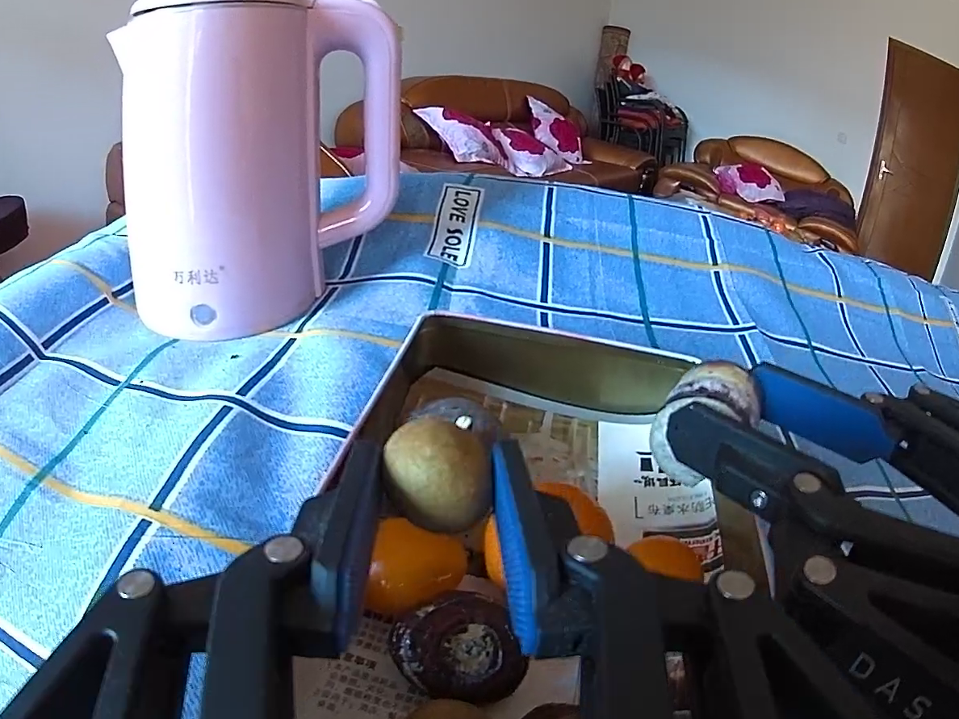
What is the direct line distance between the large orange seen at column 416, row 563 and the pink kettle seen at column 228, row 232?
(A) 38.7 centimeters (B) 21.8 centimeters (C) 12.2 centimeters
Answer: B
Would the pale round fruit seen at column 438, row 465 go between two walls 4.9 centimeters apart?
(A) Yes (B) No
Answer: A
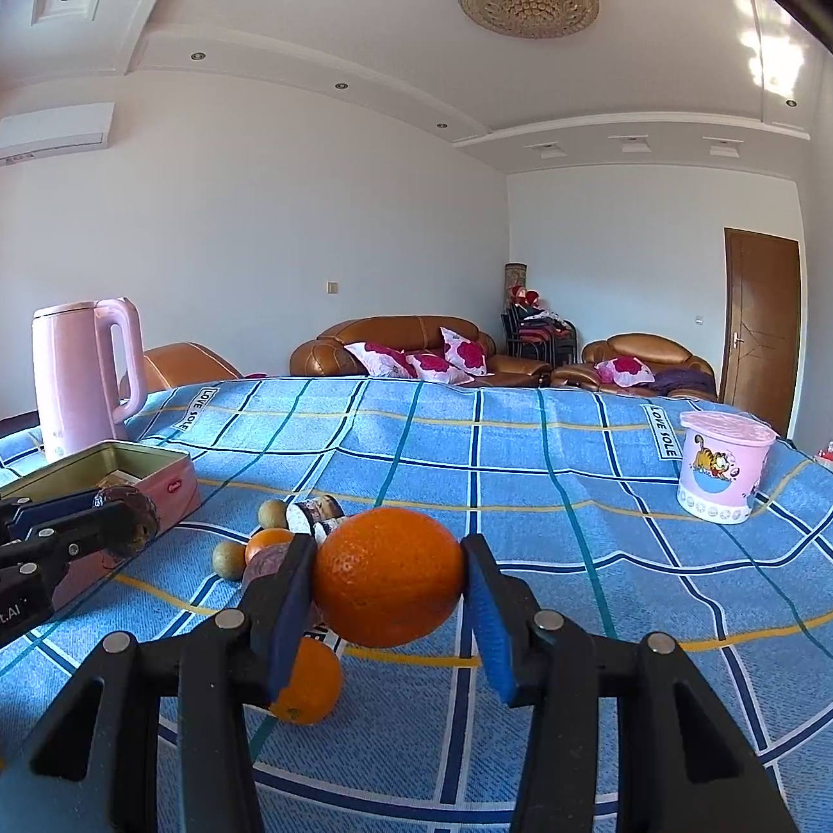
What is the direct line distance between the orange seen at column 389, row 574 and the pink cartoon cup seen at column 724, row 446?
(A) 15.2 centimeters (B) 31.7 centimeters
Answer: B
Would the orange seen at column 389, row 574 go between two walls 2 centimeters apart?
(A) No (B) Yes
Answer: A
